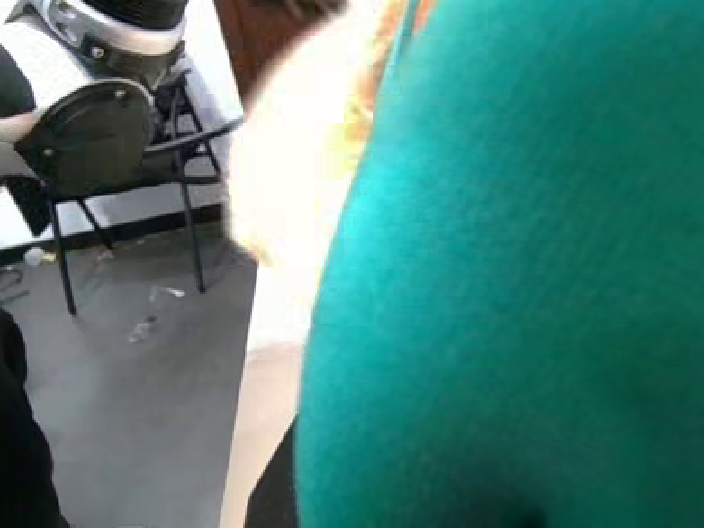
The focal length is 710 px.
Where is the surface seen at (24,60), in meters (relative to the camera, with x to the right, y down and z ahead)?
(-0.139, -0.086, 0.306)

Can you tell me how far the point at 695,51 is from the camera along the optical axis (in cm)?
4.9

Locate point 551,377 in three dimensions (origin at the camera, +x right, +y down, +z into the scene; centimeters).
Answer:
(1.5, 0.9, 5.3)

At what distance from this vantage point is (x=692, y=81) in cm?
4.9

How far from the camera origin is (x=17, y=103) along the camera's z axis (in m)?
0.301

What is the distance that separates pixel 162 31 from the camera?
1.045ft

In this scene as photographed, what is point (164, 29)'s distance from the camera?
319mm

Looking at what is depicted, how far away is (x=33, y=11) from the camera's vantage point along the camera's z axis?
1.031ft

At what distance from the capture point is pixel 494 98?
0.168 feet

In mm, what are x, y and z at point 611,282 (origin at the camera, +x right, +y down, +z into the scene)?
(19, 1, 52)

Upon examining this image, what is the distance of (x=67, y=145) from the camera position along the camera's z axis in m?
0.320

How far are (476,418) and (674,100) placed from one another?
0.088ft

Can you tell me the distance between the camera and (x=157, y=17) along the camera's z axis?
12.30 inches
